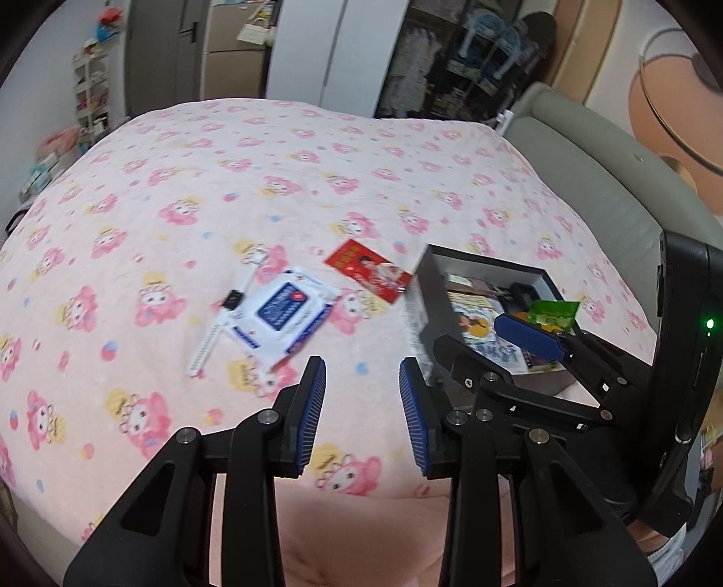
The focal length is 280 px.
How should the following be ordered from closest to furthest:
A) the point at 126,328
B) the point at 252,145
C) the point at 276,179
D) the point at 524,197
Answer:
1. the point at 126,328
2. the point at 276,179
3. the point at 252,145
4. the point at 524,197

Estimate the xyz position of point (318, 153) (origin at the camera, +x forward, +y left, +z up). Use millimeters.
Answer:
(726, 120, 408)

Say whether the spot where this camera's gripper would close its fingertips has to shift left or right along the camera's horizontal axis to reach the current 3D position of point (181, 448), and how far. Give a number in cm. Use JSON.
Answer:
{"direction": "left", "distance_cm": 5.0}

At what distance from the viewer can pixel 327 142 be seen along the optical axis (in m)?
0.80

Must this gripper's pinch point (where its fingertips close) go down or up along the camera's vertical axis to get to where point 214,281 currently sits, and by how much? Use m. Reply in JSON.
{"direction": "up", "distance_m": 0.054}

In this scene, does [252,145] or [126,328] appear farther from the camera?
[252,145]

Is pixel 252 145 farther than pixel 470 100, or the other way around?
pixel 470 100

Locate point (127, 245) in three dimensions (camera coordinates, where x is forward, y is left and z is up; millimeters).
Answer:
(366, 418, 88)

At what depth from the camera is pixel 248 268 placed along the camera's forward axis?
1.395ft

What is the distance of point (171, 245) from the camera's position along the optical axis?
39.8 cm

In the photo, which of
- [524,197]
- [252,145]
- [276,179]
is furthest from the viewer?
[524,197]

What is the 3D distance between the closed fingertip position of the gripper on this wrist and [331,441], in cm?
22.5

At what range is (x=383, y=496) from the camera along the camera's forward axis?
276 millimetres

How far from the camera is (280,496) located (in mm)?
239

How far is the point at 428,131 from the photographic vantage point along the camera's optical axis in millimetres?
1055

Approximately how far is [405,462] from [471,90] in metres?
2.27

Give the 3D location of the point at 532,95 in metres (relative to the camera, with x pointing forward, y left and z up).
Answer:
(0.965, -0.915, 1.056)

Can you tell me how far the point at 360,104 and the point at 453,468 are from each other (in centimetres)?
206.1

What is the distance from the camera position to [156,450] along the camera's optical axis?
219mm

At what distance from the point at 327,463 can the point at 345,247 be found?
0.36 m

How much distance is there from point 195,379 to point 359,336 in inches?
9.20

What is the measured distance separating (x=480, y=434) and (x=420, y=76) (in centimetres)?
213.7

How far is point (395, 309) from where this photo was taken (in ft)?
1.46

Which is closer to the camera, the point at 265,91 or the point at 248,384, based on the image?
the point at 248,384

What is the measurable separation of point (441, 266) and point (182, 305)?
41.8 centimetres

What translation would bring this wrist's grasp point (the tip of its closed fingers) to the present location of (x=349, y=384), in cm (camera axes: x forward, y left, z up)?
(21.7, 1.2, -8.2)

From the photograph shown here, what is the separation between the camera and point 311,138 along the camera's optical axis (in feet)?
2.60
